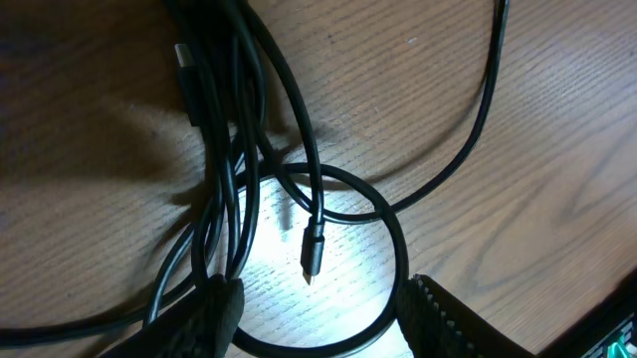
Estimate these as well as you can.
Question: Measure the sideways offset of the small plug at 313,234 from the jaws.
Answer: 2 millimeters left.

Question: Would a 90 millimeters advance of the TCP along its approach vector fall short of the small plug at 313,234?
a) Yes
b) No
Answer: b

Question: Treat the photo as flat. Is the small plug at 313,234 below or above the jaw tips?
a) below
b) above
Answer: b

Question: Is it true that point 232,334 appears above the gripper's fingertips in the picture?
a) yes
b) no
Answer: b

